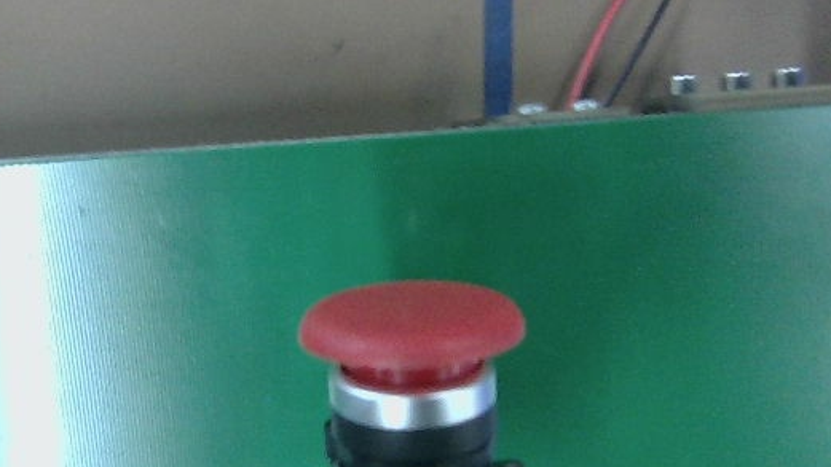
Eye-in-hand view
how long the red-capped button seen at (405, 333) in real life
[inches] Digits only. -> 1.7
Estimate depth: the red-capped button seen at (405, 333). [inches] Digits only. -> 5.5
